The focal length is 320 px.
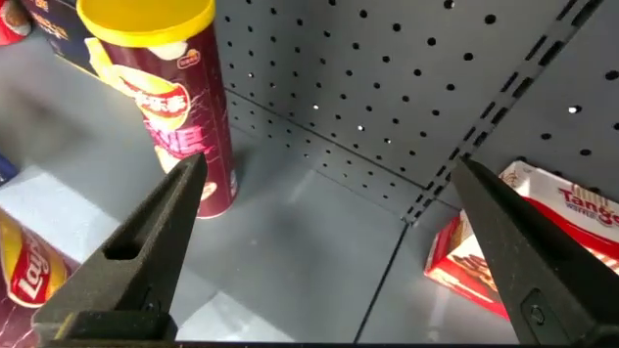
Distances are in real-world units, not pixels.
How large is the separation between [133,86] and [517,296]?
0.216 m

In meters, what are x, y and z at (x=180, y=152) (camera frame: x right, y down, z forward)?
(-0.100, -0.017, 0.246)

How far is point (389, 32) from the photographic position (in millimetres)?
246

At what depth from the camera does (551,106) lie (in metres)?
0.227

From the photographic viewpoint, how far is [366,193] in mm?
384

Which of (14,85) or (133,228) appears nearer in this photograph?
(133,228)

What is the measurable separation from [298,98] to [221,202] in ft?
0.445

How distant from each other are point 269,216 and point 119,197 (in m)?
0.162

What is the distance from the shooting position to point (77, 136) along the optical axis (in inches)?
15.28

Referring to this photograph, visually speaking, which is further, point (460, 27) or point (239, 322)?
point (239, 322)

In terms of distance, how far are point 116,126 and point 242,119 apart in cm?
16.0

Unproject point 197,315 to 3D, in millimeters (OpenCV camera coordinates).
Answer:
(-101, 128, 288)

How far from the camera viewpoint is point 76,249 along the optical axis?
306 millimetres

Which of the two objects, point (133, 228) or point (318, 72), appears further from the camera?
point (318, 72)

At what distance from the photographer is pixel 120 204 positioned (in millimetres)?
339

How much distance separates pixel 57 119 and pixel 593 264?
20.19 inches

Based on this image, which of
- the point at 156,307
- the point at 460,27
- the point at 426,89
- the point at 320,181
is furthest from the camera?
the point at 320,181

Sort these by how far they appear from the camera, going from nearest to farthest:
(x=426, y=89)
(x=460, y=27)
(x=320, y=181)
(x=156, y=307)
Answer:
1. (x=156, y=307)
2. (x=460, y=27)
3. (x=426, y=89)
4. (x=320, y=181)

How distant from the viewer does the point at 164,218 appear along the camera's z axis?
83mm

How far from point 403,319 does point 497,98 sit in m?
0.215

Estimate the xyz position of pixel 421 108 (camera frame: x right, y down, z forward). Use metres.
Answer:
(0.098, -0.058, 0.280)

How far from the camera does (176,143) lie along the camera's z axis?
0.779 ft

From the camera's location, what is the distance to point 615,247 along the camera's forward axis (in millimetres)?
214
